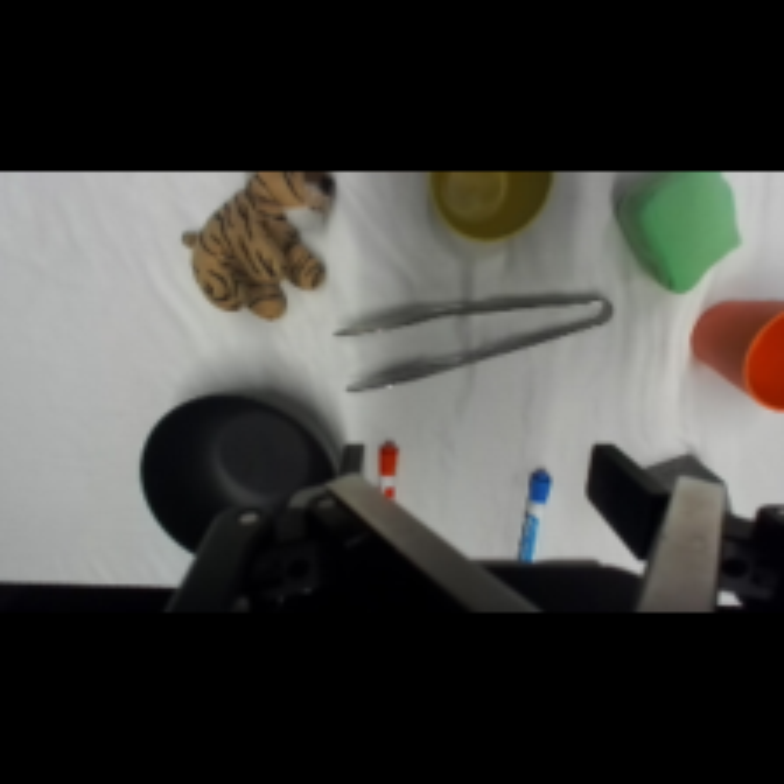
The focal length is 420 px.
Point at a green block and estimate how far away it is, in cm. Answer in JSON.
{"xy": [677, 229], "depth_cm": 30.4}
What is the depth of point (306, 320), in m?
0.38
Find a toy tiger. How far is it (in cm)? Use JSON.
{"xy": [257, 243], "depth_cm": 29.6}
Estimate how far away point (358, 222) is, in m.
0.35
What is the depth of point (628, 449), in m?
0.41
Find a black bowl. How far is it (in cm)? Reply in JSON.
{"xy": [229, 460], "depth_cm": 42.7}
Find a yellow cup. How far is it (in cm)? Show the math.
Location: (488, 197)
Opposite edges: (435, 206), (544, 206)
Span in the image = 544 - 435 = 109 px
Physical span: about 8.3 cm
Distance = focal length * physical span / span in the image = 420 * 8.3 / 109 = 32.0 cm
